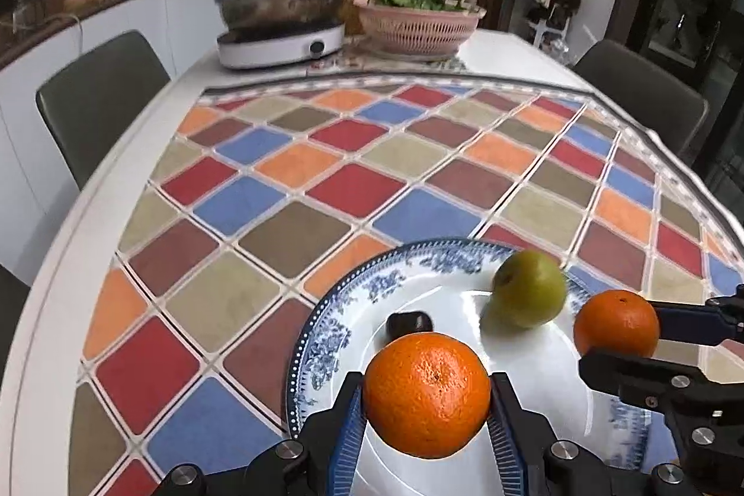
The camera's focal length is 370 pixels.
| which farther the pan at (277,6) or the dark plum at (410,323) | pan |
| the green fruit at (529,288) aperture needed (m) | 0.045 |
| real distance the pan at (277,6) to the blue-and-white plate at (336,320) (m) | 0.554 |
